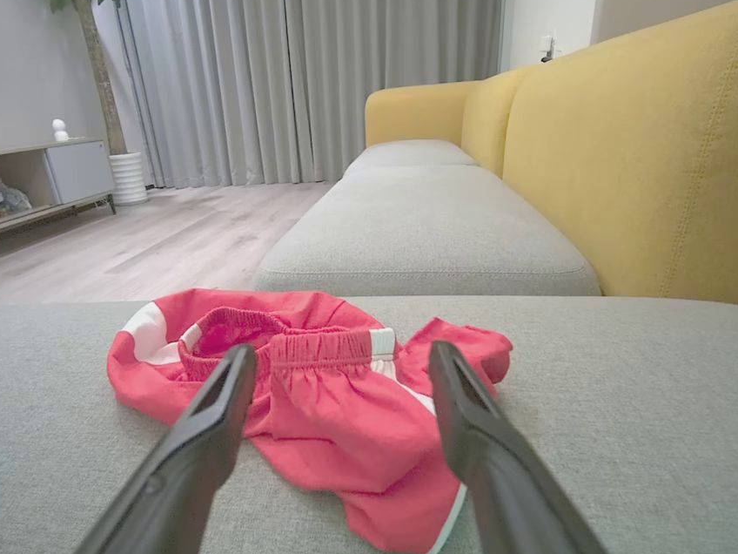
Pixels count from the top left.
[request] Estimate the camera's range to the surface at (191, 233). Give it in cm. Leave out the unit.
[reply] 233.7
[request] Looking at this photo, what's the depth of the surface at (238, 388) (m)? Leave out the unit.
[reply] 0.091
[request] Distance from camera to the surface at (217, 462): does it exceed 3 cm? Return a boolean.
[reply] True
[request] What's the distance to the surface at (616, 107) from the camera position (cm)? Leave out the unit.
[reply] 73.5
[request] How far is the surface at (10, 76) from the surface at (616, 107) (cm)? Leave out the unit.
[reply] 328.2
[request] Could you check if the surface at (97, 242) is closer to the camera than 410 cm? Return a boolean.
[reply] True
